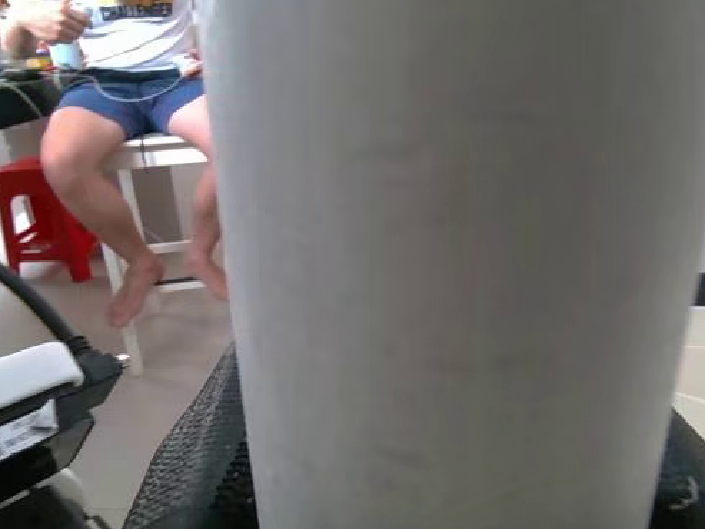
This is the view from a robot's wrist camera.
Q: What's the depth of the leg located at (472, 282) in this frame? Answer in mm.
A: about 48 millimeters
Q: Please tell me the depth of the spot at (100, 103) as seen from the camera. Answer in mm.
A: about 1006 millimeters
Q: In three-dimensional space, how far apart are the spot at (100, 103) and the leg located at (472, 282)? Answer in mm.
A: about 1095 millimeters
